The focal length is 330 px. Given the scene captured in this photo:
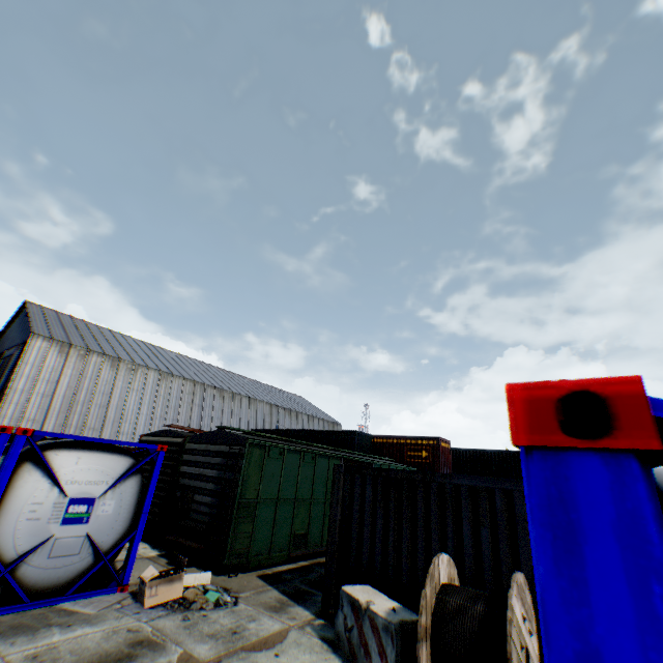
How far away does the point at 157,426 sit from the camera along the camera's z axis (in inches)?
1361

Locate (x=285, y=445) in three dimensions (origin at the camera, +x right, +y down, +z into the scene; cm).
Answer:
(-155, 384, 1112)

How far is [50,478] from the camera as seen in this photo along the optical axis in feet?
21.7

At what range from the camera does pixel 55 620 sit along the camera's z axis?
18.9 ft

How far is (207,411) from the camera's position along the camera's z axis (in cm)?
4012

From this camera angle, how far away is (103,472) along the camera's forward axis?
7316 mm

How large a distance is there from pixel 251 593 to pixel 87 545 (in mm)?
3753

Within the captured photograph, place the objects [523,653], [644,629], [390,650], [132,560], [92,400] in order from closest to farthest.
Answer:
1. [644,629]
2. [523,653]
3. [390,650]
4. [132,560]
5. [92,400]

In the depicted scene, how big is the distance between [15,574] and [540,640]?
29.4ft

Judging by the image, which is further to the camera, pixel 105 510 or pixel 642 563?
pixel 105 510

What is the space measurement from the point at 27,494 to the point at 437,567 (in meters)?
7.50

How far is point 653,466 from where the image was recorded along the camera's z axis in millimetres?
11430

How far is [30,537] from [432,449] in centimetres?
2303

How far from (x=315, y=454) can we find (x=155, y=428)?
2862 cm

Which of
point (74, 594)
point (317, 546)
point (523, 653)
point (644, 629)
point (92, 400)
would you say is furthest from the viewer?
point (92, 400)

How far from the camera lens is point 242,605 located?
7137 mm

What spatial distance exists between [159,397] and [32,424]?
10.7 meters

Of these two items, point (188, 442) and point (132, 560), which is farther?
point (188, 442)

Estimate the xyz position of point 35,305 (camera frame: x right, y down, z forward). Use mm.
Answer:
(-33290, -2973, 37312)

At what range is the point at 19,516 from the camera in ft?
20.2

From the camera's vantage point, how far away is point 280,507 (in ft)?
34.9

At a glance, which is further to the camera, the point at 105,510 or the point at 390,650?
the point at 105,510

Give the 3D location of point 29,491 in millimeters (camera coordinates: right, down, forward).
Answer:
(-5782, 3065, 6348)
